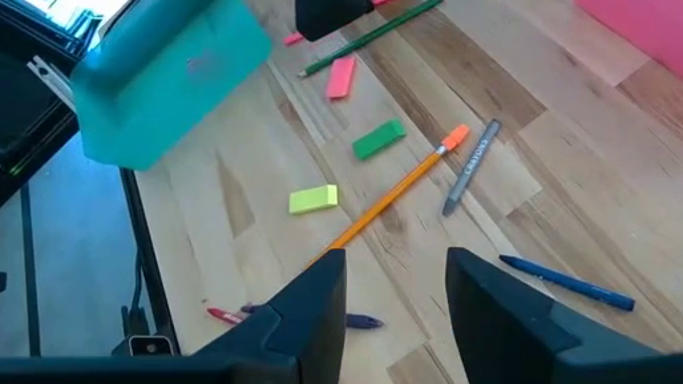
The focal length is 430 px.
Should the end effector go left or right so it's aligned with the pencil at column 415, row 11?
right
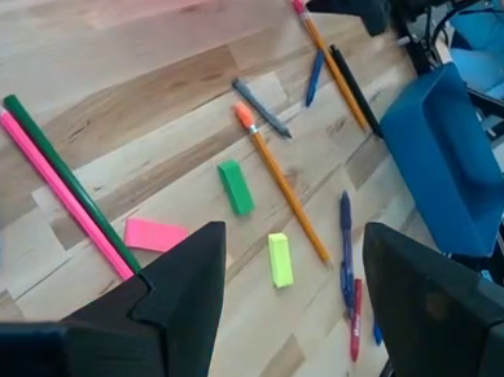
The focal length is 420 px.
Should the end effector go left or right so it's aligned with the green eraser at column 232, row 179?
left
